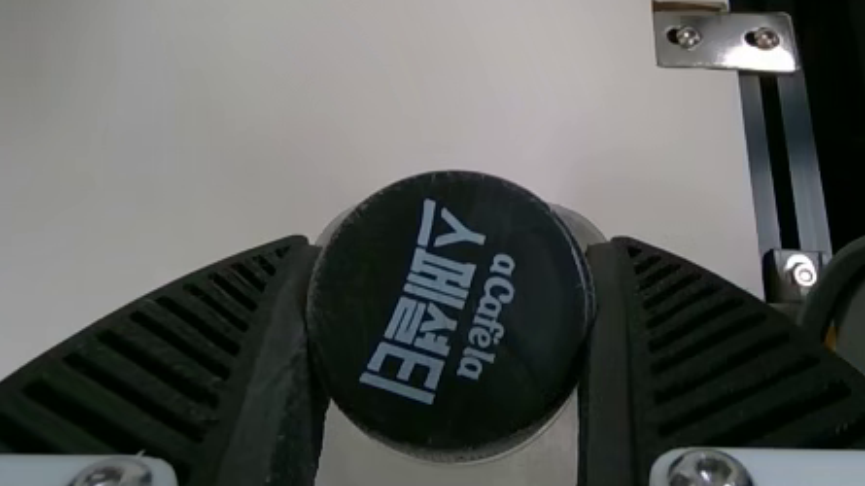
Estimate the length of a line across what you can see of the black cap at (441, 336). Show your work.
True size ≈ 4.0 cm
Edge pixels: (411, 452), (484, 176)
Size in the image = √((484 − 411)² + (452 − 176)²) = 285 px
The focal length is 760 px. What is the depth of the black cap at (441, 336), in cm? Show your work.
Depth = focal length × true size ÷ size in the image = 760 × 4.0 ÷ 285 = 10.7 cm
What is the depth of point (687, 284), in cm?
11.0
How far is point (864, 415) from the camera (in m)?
0.083
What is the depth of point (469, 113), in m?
0.347
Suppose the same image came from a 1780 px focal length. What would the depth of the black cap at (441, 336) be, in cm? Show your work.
Depth = focal length × true size ÷ size in the image = 1780 × 4.0 ÷ 285 = 25.0 cm
